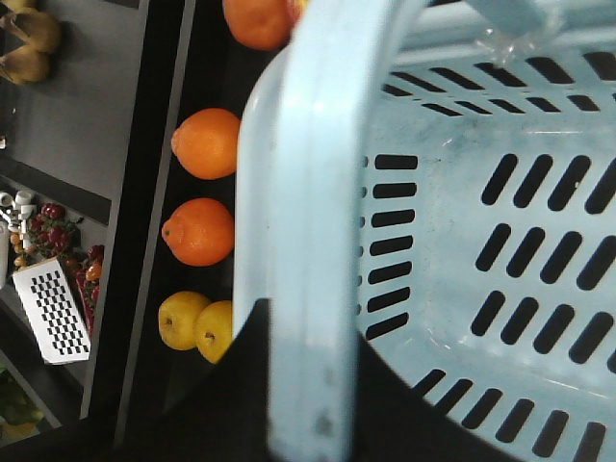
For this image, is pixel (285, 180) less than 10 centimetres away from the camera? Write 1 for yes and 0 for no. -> 1
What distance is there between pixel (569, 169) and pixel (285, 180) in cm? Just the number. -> 24.3
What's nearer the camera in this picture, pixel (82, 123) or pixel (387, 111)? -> pixel (387, 111)
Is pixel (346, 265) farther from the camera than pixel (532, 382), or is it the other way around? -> pixel (532, 382)
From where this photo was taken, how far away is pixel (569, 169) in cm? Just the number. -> 26.5
